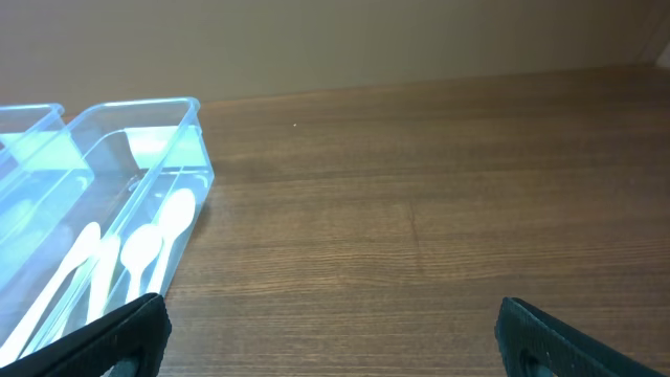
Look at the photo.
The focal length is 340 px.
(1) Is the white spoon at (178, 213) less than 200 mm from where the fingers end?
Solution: no
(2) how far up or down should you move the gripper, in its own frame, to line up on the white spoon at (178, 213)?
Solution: 101 mm down
